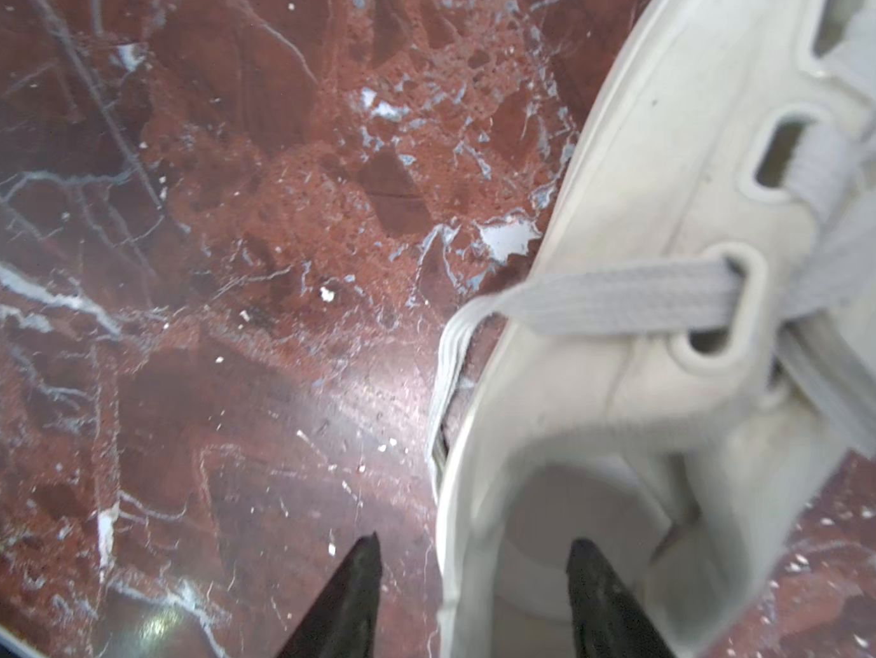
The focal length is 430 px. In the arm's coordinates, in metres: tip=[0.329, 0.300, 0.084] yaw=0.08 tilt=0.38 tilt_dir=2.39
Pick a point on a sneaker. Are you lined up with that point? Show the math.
Sneaker: pixel (634, 192)
Going straight down, the gripper lands at: (469, 544)
Gap right in the image: about 0.034 m
Gap up in the image: about 0.074 m
Image right, in the arm's axes = (cos(yaw), sin(yaw)) = (cos(0.08), sin(0.08)) = (0.997, 0.080)
Image up, in the arm's axes = (-sin(yaw), cos(yaw)) = (-0.080, 0.997)
Move = gap right * image right + gap up * image up = 0.034 * (0.997, 0.080) + 0.074 * (-0.080, 0.997) = (0.028, 0.076) m
New position = tip + move = (0.329, 0.300) + (0.028, 0.076) = (0.357, 0.376) m
Length of the move = sqrt(0.028^2 + 0.076^2) = 0.081 m
Lined up (within 0.02 m)? 0.081 >= 0.02, so no
